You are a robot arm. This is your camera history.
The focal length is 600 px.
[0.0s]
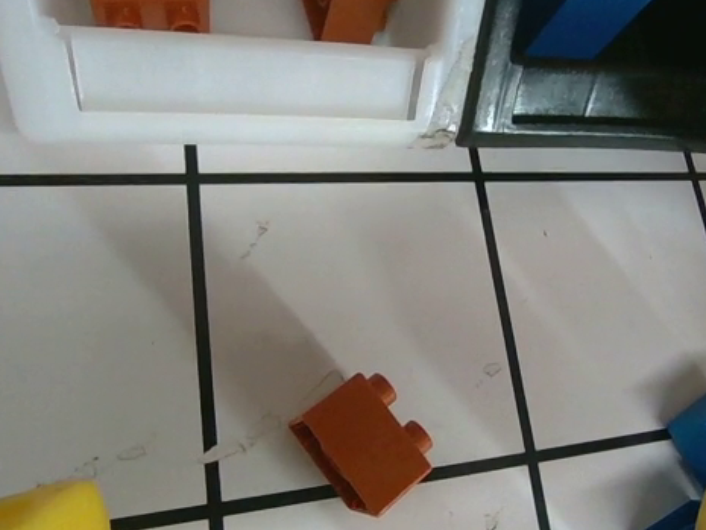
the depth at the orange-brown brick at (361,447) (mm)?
149
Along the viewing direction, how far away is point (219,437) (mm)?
172
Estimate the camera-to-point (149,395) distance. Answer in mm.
171
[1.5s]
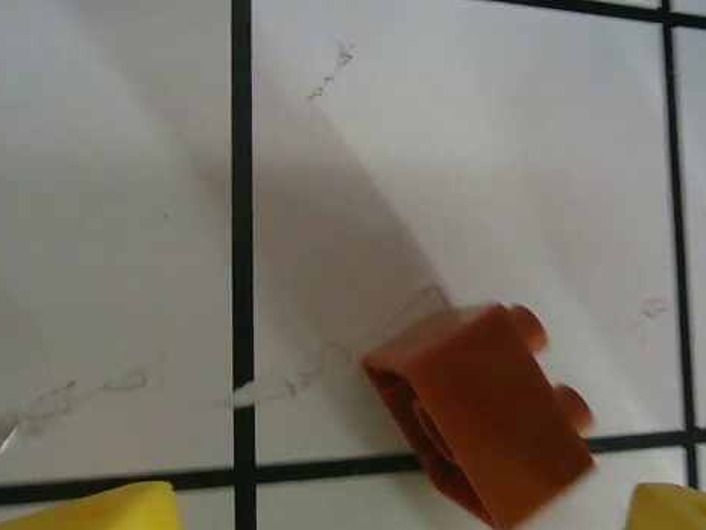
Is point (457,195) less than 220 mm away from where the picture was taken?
Yes.
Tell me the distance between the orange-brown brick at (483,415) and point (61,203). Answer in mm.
82
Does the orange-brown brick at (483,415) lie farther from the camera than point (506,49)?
No.
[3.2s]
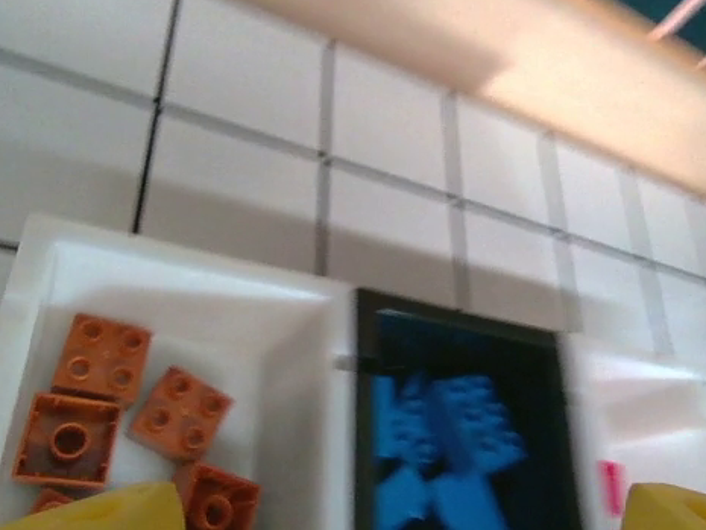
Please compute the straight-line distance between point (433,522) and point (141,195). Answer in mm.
216
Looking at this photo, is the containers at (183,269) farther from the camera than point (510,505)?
No.
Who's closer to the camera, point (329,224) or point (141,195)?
point (141,195)
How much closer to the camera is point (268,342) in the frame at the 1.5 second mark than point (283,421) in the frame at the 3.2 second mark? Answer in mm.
146
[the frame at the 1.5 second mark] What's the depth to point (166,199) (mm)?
114
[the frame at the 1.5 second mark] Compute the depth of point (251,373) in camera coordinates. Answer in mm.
114
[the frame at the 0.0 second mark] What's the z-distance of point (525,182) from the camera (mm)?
223
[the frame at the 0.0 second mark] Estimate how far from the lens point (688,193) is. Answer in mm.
240
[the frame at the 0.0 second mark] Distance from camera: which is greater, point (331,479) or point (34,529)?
point (331,479)
